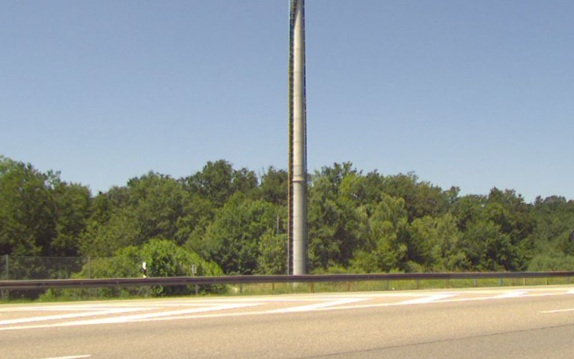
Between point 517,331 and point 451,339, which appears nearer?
point 451,339

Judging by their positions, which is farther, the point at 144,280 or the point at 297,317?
the point at 144,280

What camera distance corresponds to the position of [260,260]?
6366cm

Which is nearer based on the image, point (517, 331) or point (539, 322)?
point (517, 331)

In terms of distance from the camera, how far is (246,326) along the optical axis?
12.9 metres

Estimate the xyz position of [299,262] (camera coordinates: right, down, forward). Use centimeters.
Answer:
(113, 704, 6078)

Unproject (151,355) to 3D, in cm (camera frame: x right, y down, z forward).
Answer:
(-183, 231, 929)

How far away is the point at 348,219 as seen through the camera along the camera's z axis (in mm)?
73082

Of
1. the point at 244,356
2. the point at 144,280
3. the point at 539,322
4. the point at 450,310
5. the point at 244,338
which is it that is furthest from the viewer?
the point at 144,280

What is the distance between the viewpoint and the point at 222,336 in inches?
454

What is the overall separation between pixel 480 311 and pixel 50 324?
9897mm

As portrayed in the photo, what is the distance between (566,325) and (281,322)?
5.64 m

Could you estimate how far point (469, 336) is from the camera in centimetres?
1179

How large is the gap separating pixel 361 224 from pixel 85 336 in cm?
6510

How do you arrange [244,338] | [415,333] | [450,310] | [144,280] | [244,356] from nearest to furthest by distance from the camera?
[244,356] < [244,338] < [415,333] < [450,310] < [144,280]

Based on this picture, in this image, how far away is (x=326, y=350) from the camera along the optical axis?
997 cm

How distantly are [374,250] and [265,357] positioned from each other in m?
67.2

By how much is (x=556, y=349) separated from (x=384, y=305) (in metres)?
8.19

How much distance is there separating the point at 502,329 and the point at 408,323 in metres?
1.87

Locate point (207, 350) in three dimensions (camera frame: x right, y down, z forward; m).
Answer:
(-1.13, 2.35, 9.76)

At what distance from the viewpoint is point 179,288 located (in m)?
28.9

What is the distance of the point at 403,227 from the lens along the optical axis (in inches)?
3141

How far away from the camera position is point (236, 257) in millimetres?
64339
